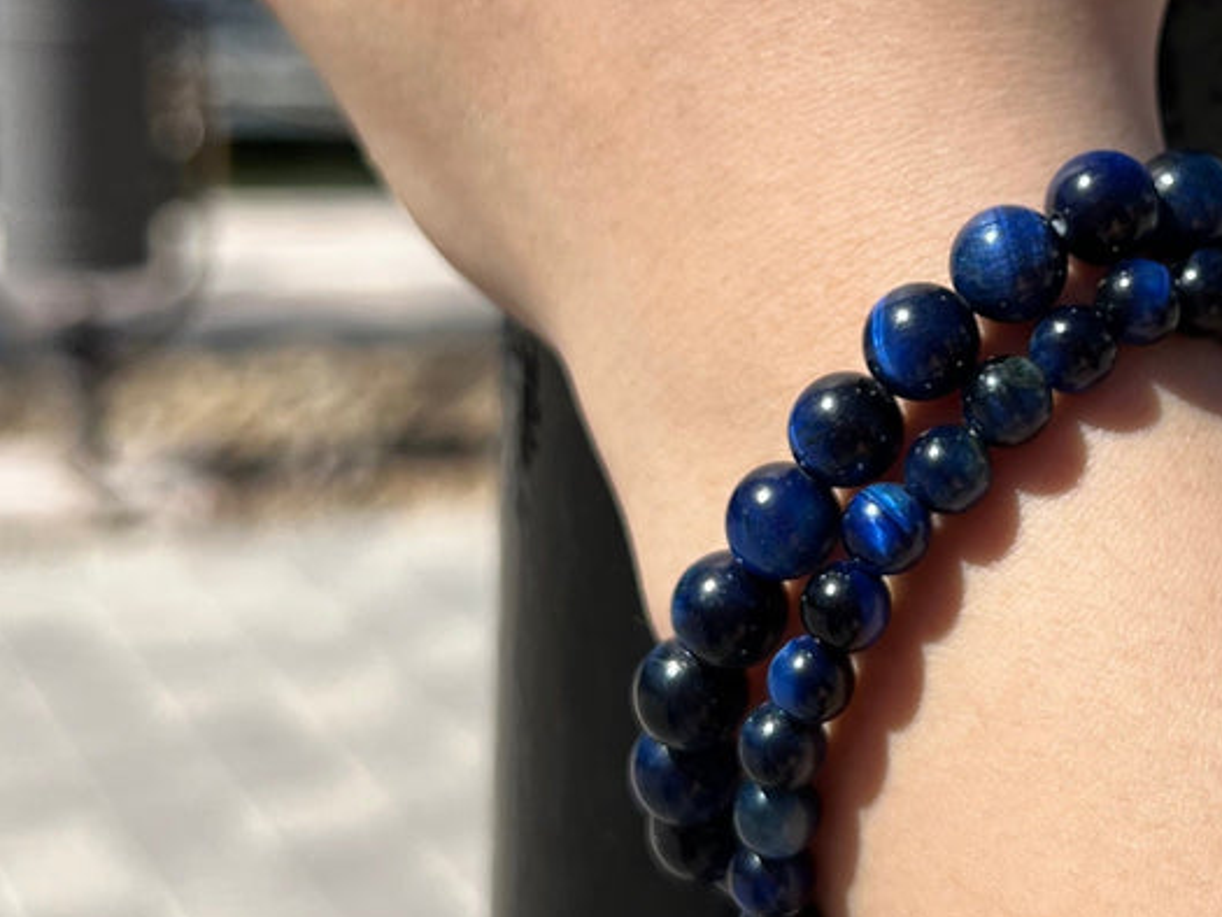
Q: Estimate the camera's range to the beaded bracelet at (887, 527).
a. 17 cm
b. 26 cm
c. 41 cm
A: b. 26 cm
